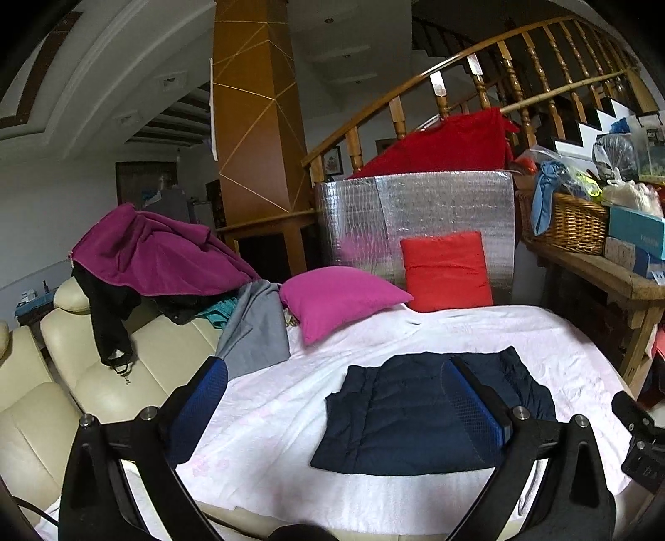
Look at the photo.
Query: What's the range from the camera to the pink pillow at pixel x=341, y=300? Reply in plain English.
Result: It's about 809 mm away.
Query: Quick one: depth of the silver foil board at pixel x=416, y=212? Reply in plain English.
Result: Looks like 1108 mm.
Query: I'd like the distance from the camera to the spot at pixel x=383, y=348. Reply in plain English.
Result: That's 778 mm.
Query: Judging by depth only, is the white blanket at pixel x=270, y=416 nearer to the viewer than the red cushion at pixel x=447, y=271? Reply YES or NO.
Result: YES
Query: Is the distance from the camera to the spot at pixel x=541, y=369 greater than the distance to the spot at pixel x=359, y=236? Reply YES or NO.
Result: NO
Query: the depth at the spot at pixel x=412, y=422? Reply in plain English.
Result: The depth is 413 mm.
Query: distance from the red cushion at pixel x=447, y=271 to the spot at pixel x=541, y=369? Reply in plain English.
Result: About 644 mm.
Query: Which has the larger distance to the camera, the dark navy garment at pixel x=395, y=416 or the spot at pixel x=424, y=135? Reply in plain English.
Result: the spot at pixel x=424, y=135
